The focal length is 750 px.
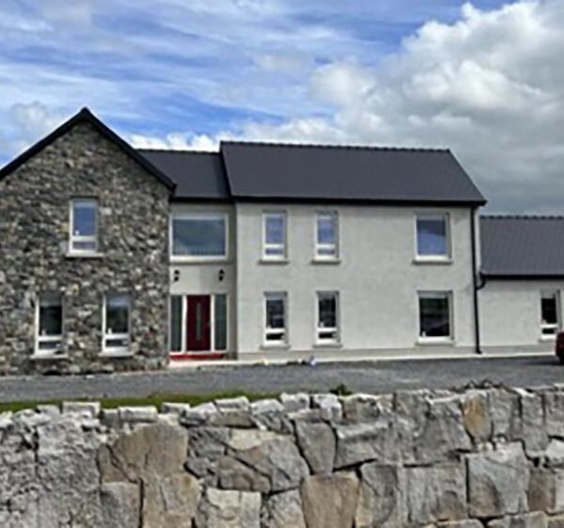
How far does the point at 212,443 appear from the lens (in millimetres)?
3887

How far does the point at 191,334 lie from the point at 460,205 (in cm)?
1119

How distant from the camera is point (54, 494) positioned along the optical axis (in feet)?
11.9

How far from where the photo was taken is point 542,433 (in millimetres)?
4469

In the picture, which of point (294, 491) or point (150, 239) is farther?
point (150, 239)

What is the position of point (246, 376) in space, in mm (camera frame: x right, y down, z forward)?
(-948, 3034, 20109)

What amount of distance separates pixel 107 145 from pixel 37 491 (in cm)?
2150

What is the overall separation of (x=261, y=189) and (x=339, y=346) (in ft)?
20.6

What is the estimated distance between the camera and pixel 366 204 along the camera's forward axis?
27547 mm

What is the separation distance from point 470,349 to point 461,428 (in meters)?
24.3

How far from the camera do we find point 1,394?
1672cm

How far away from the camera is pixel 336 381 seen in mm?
18453

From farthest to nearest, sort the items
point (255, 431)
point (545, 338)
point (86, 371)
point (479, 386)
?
point (545, 338)
point (86, 371)
point (479, 386)
point (255, 431)

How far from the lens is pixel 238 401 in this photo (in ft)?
13.2

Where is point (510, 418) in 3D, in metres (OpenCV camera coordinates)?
(1.35, 0.91, 4.40)

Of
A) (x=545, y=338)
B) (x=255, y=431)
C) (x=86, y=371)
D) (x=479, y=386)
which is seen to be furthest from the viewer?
(x=545, y=338)

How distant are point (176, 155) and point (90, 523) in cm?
2566

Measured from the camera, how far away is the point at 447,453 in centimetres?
425

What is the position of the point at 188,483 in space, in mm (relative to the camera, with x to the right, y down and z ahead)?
(-481, 1125, 3842)

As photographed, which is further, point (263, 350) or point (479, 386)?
point (263, 350)

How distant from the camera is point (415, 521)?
4.17 meters

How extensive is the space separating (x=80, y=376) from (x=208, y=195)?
7882mm

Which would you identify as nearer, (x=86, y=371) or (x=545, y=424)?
(x=545, y=424)
